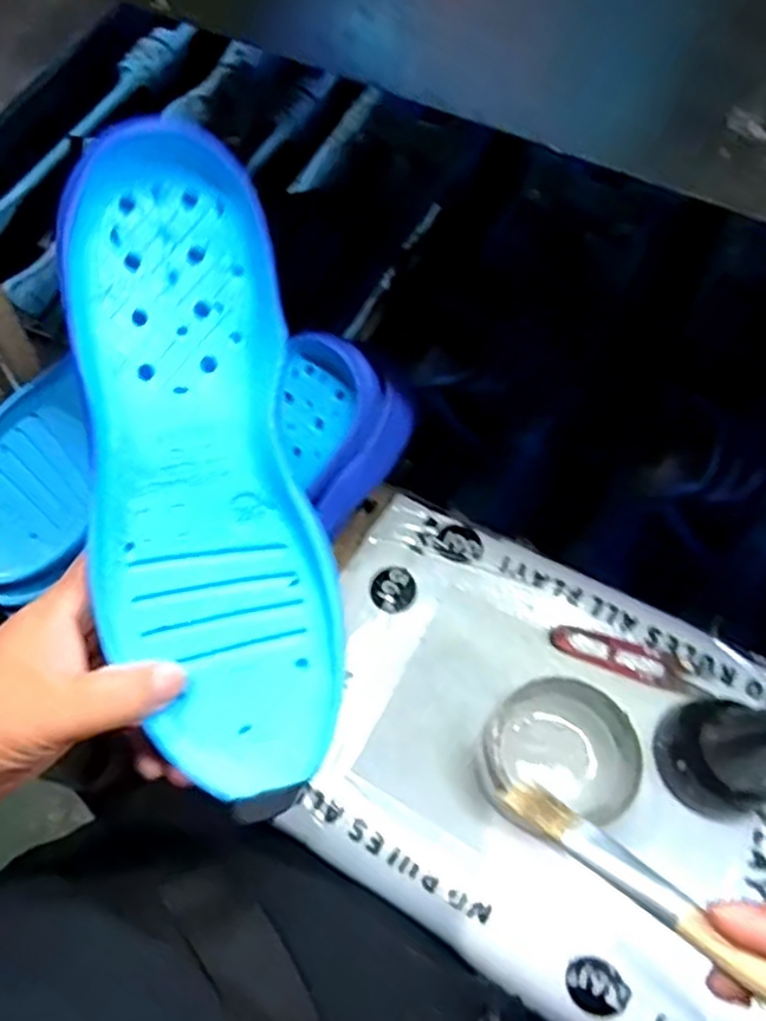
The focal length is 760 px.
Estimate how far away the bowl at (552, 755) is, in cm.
45.0
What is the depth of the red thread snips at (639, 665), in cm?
49.3
